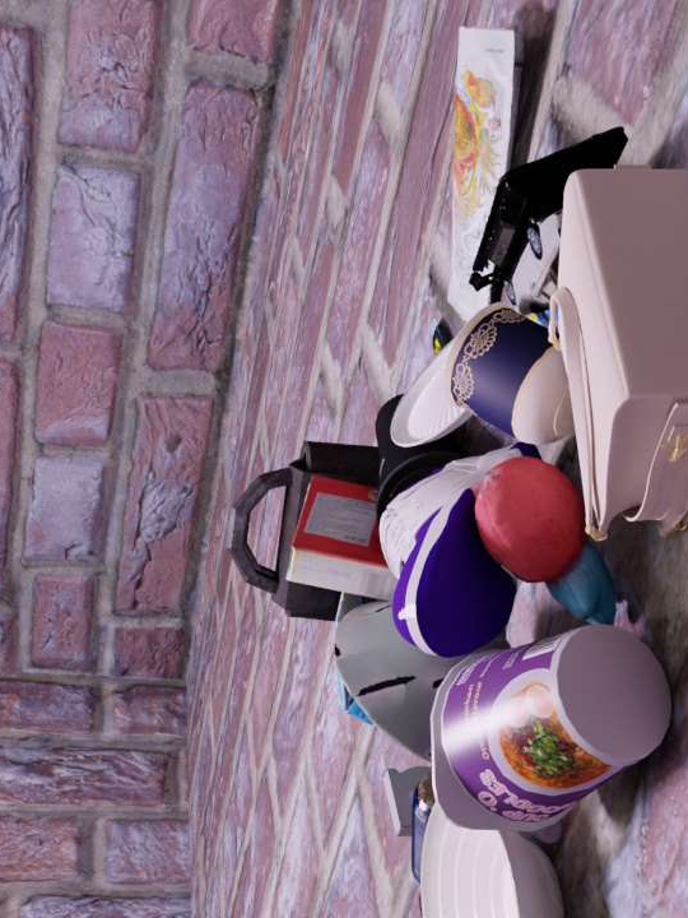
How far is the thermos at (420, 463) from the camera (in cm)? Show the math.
Edge pixels: (376, 511), (463, 448)
True size parallel to the image plane ≈ 10.2 cm
Size in pixels = sqrt((463 - 376)^2 + (511 - 448)^2) = 107 px
Focal length ≈ 1170 px
Depth = focal length * true size / size in pixels = 1170 * 10.2 / 107 = 111.5 cm
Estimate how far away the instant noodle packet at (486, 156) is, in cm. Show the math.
Edge pixels: (488, 27), (473, 314)
True size parallel to the image plane ≈ 27.2 cm
Size in pixels = sqrt((488 - 473)^2 + (314 - 27)^2) = 287 px
Depth = focal length * true size / size in pixels = 1170 * 27.2 / 287 = 110.9 cm
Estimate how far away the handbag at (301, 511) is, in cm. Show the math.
Edge pixels: (306, 441), (306, 618)
True size parallel to the image plane ≈ 19.4 cm
Size in pixels = 618 - 441 = 177 px
Depth = focal length * true size / size in pixels = 1170 * 19.4 / 177 = 128.2 cm
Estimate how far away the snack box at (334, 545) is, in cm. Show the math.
Edge pixels: (360, 484), (337, 591)
True size parallel to the image plane ≈ 10.3 cm
Size in pixels = sqrt((360 - 337)^2 + (591 - 484)^2) = 109 px
Depth = focal length * true size / size in pixels = 1170 * 10.3 / 109 = 110.6 cm
